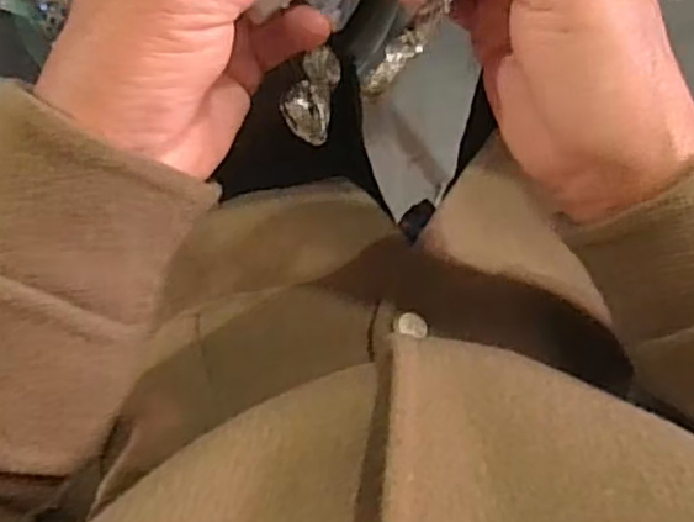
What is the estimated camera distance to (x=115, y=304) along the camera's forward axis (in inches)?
10.24

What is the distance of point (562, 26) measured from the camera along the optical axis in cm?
21.8

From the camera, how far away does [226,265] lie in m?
0.458

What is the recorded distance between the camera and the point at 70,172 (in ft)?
0.754

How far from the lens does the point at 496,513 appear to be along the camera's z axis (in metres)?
0.217

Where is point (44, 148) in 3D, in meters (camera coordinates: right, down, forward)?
(-0.087, -0.033, 0.228)

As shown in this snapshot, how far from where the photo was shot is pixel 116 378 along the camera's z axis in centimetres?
26.6

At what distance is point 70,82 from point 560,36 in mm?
146

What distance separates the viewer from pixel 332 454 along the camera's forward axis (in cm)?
24.5

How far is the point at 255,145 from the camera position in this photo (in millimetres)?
810

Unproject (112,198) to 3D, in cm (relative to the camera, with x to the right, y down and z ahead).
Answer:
(-7.0, -2.0, 23.7)

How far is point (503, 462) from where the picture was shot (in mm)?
228

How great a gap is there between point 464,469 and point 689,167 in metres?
0.112

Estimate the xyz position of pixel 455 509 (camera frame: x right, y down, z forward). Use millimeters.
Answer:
(30, 67, 219)
